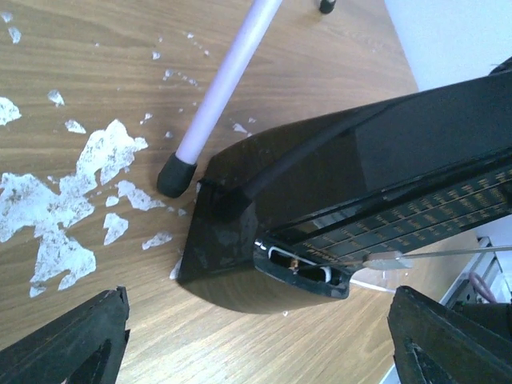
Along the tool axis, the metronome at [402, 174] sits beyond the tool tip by 1.6 inches.
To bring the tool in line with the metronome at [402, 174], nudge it right.
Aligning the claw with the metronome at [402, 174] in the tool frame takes 2.2 inches right and 1.1 inches up.
